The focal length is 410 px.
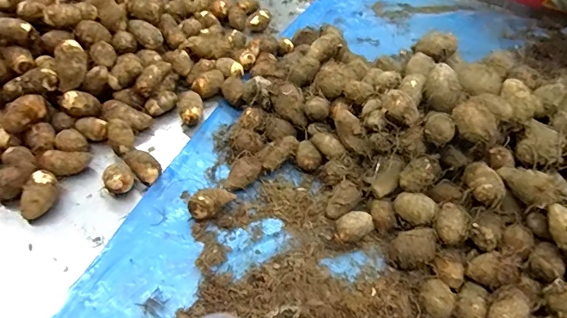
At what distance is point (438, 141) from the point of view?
47.6 cm

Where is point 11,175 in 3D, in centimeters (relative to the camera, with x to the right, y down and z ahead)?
(-32.8, 2.0, 49.4)

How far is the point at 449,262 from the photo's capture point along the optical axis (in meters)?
0.463

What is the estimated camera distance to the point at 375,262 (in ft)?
1.624

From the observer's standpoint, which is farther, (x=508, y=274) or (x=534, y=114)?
(x=534, y=114)

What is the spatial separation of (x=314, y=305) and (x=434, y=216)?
179 millimetres

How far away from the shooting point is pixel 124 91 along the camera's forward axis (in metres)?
0.610

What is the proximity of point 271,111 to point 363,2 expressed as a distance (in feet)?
1.458

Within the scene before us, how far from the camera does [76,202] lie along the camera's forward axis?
518 mm

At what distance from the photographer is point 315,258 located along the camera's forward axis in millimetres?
489

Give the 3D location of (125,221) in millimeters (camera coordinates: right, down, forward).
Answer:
(-193, 77, 499)

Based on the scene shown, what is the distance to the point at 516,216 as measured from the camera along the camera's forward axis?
464 mm

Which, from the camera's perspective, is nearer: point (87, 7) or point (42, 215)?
point (42, 215)

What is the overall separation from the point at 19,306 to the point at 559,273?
0.568 meters

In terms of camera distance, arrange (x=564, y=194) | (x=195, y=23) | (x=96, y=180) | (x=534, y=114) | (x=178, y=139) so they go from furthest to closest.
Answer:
(x=195, y=23) → (x=178, y=139) → (x=96, y=180) → (x=534, y=114) → (x=564, y=194)

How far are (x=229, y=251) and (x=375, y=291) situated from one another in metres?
0.175

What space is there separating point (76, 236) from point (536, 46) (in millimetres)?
879

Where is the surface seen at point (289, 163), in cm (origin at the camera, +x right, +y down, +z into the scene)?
(0.9, 0.7, 57.8)

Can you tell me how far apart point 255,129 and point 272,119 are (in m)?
0.028

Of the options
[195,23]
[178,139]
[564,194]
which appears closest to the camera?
[564,194]

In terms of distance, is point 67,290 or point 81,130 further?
point 81,130

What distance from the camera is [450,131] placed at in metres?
0.470

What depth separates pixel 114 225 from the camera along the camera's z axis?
1.635 ft
